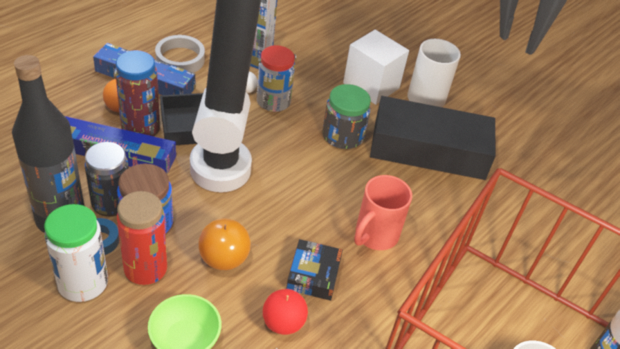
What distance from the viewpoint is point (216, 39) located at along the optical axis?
1.009 meters

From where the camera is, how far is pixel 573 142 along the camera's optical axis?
137.7cm

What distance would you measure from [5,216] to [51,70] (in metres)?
0.351

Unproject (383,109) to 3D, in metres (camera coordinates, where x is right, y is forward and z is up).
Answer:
(0.130, 1.287, 0.114)

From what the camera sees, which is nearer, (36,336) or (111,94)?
(36,336)

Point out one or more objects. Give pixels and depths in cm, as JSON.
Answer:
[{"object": "mug", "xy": [433, 73], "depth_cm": 133.2}, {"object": "bottle", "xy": [43, 146], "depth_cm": 96.9}, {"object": "jar", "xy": [104, 176], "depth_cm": 107.5}]

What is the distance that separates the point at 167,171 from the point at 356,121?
1.082 ft

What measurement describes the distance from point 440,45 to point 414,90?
0.317 feet

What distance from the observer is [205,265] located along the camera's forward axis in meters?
1.095

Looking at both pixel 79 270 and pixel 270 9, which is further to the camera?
pixel 270 9

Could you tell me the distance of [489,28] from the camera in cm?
160.7

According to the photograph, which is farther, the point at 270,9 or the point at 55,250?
the point at 270,9

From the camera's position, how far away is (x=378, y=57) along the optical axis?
1337 mm

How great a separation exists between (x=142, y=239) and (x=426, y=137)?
52.7cm

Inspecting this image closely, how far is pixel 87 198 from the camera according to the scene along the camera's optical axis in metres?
1.158

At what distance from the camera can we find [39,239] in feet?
3.590

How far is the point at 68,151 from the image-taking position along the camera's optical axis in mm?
1006

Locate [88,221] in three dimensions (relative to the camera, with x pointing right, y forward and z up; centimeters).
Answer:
(-29.1, 95.5, -6.1)
